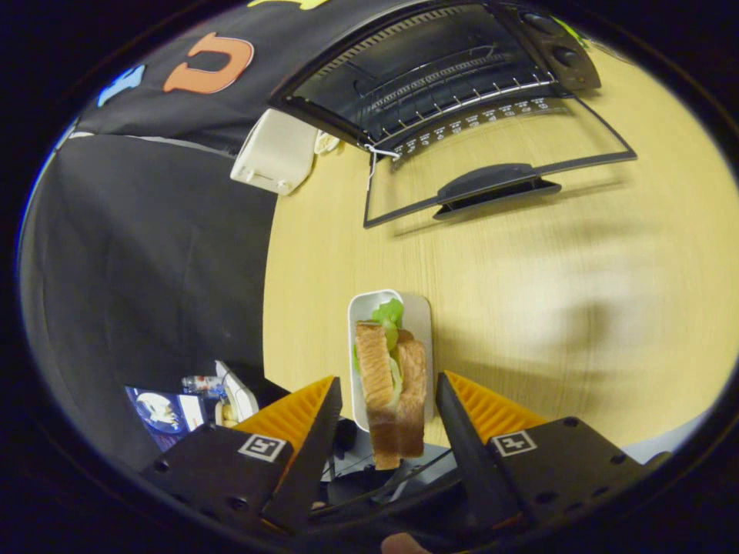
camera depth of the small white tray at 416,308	7.6 inches
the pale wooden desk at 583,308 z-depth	4.6 inches
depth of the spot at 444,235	8.8 inches
